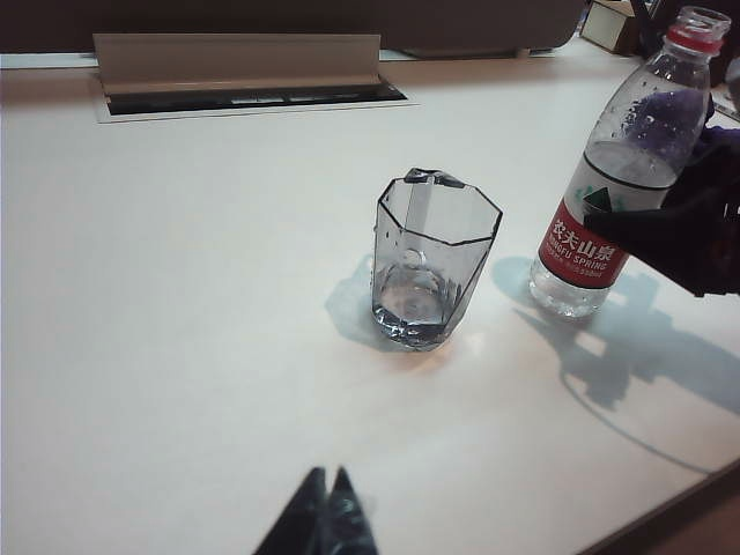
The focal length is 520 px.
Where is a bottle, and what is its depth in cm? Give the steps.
Location: (645, 132)
Endpoints: (590, 137), (673, 182)
Span in the image = √((673 − 590)² + (182 − 137)²) = 94 px
True span ≈ 6.1 cm
Distance from the camera = focal length × true span / span in the image = 520 × 6.1 / 94 = 33.7 cm
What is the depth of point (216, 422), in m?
0.314
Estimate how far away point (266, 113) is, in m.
0.635
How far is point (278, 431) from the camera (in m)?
0.315
